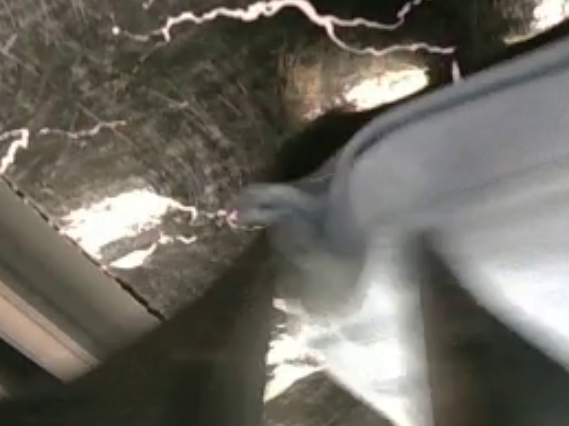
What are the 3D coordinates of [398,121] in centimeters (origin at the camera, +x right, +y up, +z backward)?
(1.8, 1.4, -12.9)

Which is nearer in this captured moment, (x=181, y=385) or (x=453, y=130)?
(x=181, y=385)

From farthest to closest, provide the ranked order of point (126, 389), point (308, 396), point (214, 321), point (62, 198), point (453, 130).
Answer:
point (308, 396) > point (62, 198) > point (453, 130) > point (214, 321) > point (126, 389)

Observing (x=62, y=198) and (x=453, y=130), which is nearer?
(x=453, y=130)

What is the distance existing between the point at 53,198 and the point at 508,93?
0.255ft

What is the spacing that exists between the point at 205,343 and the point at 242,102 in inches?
1.83

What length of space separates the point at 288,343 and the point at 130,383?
0.09m

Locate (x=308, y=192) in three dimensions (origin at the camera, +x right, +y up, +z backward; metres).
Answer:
(0.004, 0.004, -0.141)

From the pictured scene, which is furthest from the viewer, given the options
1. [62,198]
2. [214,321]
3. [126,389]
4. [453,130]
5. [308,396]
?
[308,396]

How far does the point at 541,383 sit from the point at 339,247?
6.7 centimetres

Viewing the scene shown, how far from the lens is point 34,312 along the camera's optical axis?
17.0cm

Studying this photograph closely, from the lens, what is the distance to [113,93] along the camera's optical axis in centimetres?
13.1

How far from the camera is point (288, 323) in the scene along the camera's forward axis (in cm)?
16.6

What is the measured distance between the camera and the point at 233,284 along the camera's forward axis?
0.12 metres

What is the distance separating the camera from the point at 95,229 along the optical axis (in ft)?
0.50

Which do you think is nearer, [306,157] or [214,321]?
[214,321]

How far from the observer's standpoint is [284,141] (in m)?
0.14

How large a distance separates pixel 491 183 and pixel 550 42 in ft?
0.09

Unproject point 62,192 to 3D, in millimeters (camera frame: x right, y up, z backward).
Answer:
(-37, 4, -147)

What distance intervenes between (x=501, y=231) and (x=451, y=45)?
0.120 feet

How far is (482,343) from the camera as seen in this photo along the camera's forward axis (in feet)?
0.31

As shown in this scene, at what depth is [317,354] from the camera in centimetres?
17.1

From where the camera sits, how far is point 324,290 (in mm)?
155
